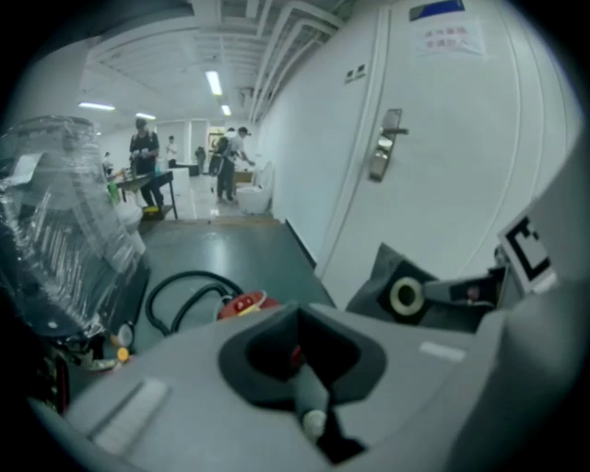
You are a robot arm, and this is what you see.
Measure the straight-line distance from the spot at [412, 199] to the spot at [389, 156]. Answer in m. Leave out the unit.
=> 0.210
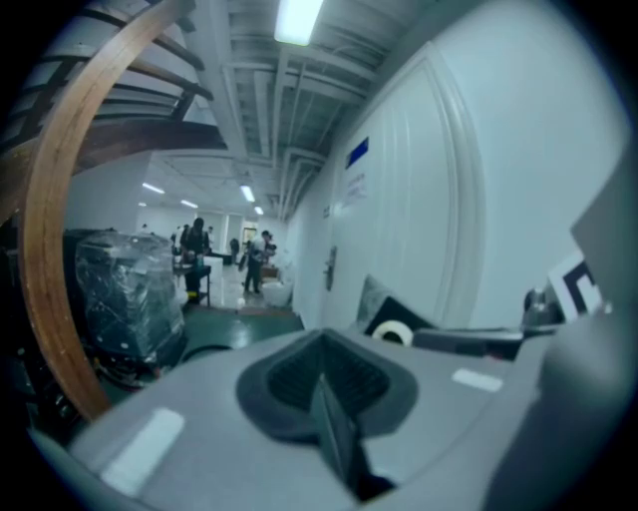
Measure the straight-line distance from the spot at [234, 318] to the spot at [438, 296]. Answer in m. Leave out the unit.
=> 2.276
